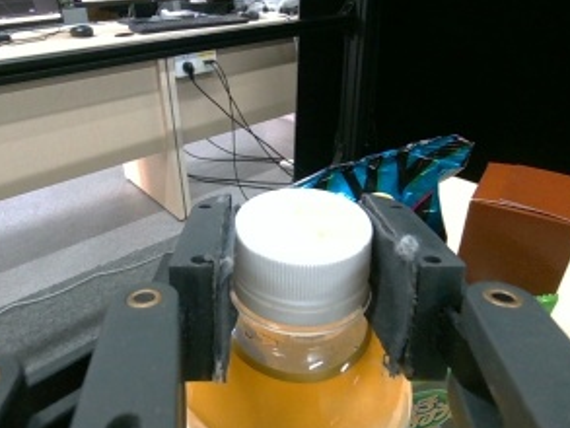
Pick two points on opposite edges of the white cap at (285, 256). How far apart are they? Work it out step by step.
True size ~ 2.5 cm
Endpoints: (236, 255), (369, 259)
Size in the image = sqrt((369 - 236)**2 + (259 - 255)**2) = 133 px
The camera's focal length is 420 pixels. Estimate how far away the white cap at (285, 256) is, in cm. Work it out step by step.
Depth = focal length * true size / size in the image = 420 * 2.5 / 133 = 7.9 cm
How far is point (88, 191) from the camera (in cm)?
207.0
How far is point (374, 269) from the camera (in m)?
0.087
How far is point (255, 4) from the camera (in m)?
1.800
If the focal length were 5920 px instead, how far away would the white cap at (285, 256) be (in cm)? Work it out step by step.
Depth = focal length * true size / size in the image = 5920 * 2.5 / 133 = 111.3 cm
